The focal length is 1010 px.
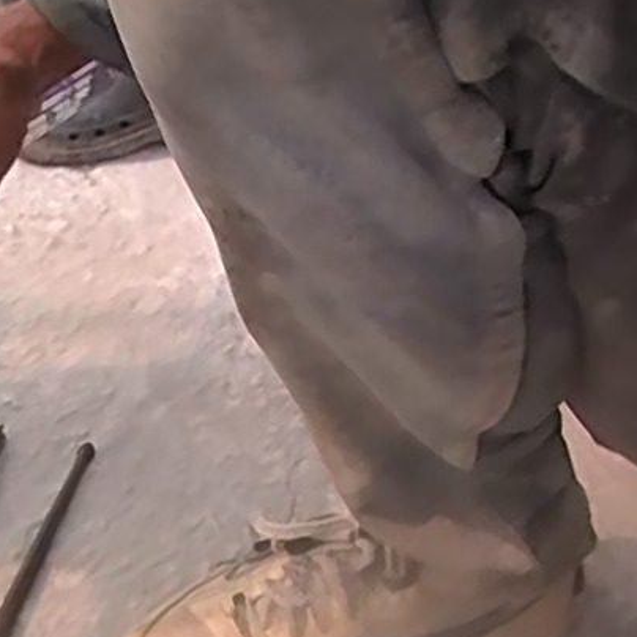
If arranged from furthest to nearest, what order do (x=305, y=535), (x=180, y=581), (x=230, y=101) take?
(x=180, y=581) → (x=305, y=535) → (x=230, y=101)

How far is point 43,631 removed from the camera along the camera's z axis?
0.514m

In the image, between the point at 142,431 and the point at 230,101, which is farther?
the point at 142,431

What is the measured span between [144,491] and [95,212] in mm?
340

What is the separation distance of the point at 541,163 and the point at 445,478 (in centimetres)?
21.3

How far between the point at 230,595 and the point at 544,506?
15.8 centimetres

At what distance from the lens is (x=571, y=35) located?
0.215 meters

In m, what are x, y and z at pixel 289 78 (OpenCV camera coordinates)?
(-0.007, -0.053, 0.225)

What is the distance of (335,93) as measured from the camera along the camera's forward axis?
229mm

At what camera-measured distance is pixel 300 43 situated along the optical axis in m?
0.219

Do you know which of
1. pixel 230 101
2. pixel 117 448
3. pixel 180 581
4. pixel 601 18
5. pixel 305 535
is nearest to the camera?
pixel 601 18

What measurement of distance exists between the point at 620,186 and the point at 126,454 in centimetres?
44.0

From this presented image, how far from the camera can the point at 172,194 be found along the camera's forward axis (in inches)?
35.96

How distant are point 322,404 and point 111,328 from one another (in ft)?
1.272

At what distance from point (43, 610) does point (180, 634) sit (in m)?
0.093

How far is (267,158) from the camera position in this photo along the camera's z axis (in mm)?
254

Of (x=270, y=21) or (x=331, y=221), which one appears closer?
(x=270, y=21)

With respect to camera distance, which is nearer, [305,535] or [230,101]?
[230,101]

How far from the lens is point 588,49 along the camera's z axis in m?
0.216

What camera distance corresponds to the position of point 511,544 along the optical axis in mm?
438

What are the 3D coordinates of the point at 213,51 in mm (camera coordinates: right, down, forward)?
(-24, -61, 232)

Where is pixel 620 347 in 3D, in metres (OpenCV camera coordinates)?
(0.094, 0.009, 0.330)

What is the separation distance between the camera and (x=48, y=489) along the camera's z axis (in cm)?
59.6
